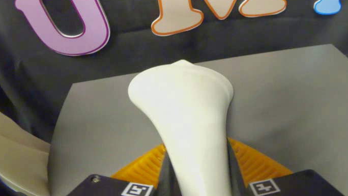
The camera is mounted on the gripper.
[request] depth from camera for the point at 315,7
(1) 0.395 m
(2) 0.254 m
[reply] (2)
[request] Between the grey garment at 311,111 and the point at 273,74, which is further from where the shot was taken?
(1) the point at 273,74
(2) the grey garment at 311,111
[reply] (1)
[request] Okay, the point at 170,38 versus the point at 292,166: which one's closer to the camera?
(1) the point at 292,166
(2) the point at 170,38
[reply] (1)
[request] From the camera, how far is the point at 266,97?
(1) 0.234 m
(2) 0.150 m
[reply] (1)
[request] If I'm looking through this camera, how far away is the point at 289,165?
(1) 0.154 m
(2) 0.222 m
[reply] (1)
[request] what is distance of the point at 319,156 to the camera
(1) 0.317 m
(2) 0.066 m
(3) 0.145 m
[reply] (3)
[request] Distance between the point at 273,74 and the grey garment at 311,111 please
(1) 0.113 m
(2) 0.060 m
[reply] (1)
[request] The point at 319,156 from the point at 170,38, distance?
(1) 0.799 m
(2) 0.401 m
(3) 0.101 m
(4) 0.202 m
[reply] (2)
